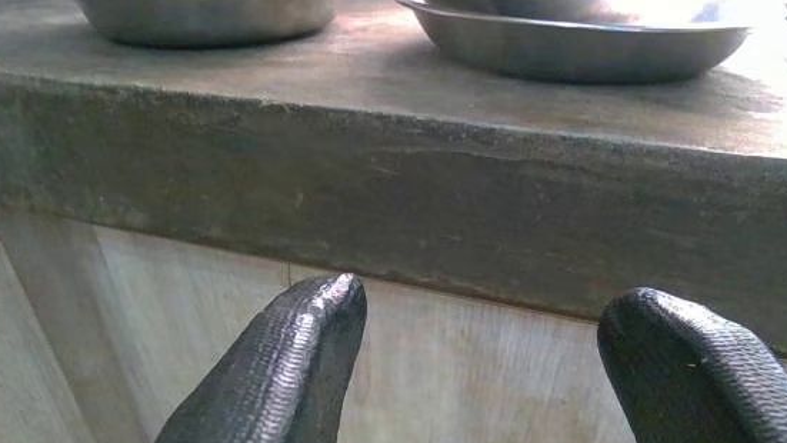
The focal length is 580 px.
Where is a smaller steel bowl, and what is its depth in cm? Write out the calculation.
Position in the image: (266, 13)
Edges: (82, 12), (335, 4)
Span in pixels = sqrt((335 - 82)^2 + (12 - 4)^2) = 253 px
True span ≈ 13.5 cm
Depth = focal length * true span / span in pixels = 580 * 13.5 / 253 = 30.9 cm
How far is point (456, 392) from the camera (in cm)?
32.1
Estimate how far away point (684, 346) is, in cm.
7.7
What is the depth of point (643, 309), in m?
0.091
